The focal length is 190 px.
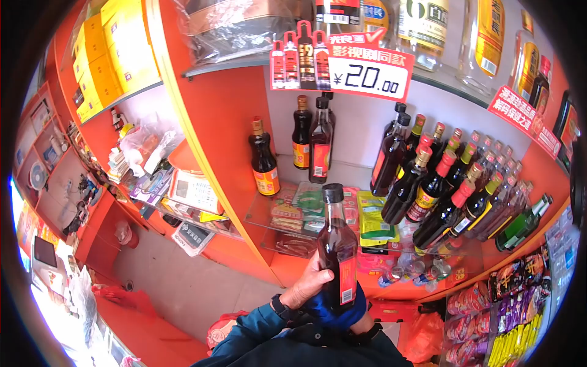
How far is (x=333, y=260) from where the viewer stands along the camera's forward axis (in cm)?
27.2

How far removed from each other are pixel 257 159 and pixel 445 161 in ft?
1.459

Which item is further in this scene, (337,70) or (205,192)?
(205,192)

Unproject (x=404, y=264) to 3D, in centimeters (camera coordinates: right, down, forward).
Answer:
(44.9, 34.2, 65.5)

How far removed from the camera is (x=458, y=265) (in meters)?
0.589

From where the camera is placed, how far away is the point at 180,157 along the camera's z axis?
1.760ft

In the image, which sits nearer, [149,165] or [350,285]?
[350,285]

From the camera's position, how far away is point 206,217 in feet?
1.998

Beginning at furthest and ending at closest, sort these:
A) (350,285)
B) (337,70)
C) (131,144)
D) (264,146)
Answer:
1. (131,144)
2. (264,146)
3. (350,285)
4. (337,70)

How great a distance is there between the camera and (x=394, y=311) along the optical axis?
854 millimetres

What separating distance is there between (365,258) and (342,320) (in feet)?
1.302

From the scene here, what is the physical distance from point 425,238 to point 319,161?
0.352 m

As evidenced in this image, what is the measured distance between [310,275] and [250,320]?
0.184m

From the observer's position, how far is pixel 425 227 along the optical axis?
382 mm

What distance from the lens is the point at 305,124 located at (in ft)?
1.684

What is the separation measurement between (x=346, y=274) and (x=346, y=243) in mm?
58

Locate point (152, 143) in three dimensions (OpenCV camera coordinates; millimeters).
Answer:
(-705, -197, 685)

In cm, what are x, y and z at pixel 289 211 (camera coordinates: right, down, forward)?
(-3.6, 9.6, 65.5)

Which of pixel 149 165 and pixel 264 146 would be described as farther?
pixel 149 165

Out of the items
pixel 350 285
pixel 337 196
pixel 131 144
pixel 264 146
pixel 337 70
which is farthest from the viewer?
pixel 131 144

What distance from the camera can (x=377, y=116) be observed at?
1.638ft

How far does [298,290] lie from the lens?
0.319m

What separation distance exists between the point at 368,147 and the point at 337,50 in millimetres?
463
